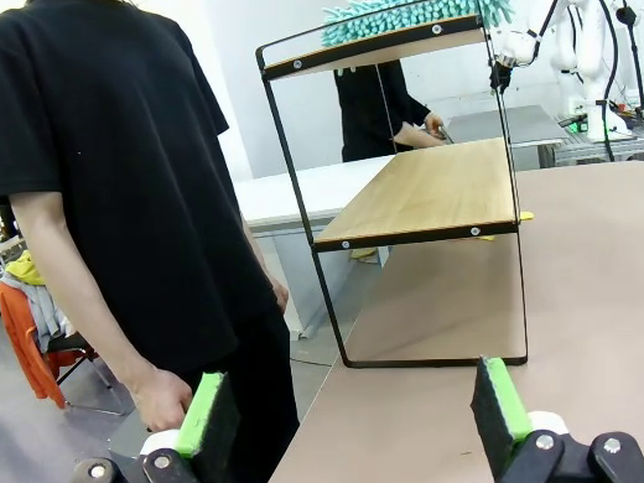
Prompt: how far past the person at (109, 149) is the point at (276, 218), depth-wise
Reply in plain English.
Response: Just about 29.2 in.

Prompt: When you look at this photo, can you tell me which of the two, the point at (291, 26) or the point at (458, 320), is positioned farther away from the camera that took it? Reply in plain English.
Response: The point at (291, 26) sits farther back.

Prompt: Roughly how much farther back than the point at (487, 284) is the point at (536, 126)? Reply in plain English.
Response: I'd say 53.0 in.

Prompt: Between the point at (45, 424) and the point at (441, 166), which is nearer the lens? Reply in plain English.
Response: It looks like the point at (441, 166) is nearer.

